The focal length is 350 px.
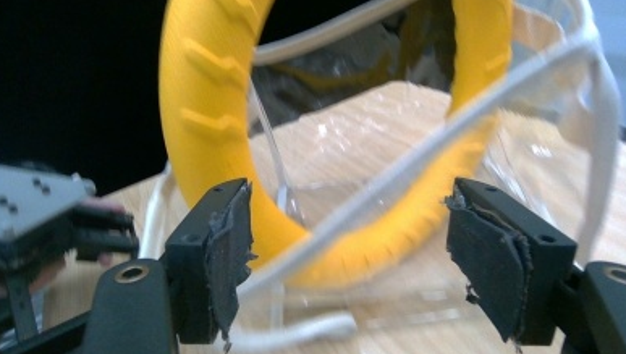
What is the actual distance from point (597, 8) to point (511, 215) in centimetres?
170.0

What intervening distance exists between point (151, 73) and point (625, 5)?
1608mm

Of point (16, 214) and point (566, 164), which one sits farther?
point (566, 164)

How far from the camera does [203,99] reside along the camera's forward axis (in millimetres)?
152

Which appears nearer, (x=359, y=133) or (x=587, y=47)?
(x=587, y=47)

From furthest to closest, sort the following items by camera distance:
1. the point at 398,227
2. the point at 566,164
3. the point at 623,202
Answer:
the point at 566,164 > the point at 623,202 > the point at 398,227

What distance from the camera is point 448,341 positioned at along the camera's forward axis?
0.780 ft

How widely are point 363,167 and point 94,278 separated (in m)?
0.313

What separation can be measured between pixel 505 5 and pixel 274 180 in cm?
29.5

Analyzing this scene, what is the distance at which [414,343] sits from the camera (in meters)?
0.241

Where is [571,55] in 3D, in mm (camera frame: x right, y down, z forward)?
(110, -52, 147)

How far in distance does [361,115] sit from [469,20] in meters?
0.325

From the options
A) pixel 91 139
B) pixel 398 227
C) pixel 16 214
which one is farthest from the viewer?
pixel 91 139

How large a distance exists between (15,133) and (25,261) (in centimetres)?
90.6

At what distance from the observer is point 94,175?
41.31 inches

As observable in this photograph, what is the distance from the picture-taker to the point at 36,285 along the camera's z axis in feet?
0.873

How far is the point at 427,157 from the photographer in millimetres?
147

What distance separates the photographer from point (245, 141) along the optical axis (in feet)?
0.565

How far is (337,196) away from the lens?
0.395 meters

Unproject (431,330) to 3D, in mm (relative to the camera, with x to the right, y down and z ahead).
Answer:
(84, 110, 246)

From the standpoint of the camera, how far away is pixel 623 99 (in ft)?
4.356

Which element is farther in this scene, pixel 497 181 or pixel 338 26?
pixel 497 181

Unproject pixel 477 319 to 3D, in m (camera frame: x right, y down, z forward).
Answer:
(0.118, 0.102, 0.247)
